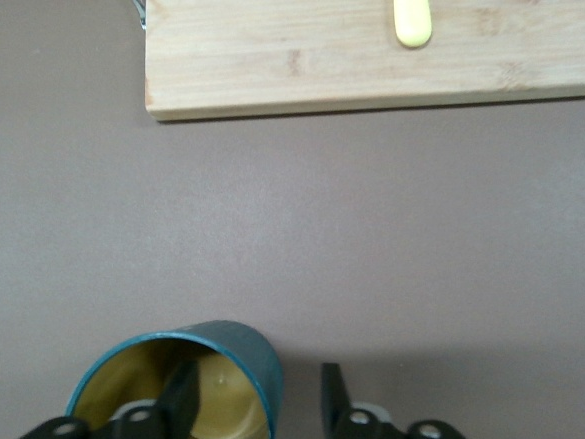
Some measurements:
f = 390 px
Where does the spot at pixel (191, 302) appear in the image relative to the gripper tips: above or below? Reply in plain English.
The spot at pixel (191, 302) appears above the gripper tips in the image.
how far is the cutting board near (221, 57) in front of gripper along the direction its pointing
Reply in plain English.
Approx. 4.4 inches.
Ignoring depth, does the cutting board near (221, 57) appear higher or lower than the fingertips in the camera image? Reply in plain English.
In the camera image, the cutting board near (221, 57) appears higher than the fingertips.
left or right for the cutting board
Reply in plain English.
Left, judging by the image.
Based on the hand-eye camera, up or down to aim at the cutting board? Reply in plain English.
Go up to aim at the cutting board.
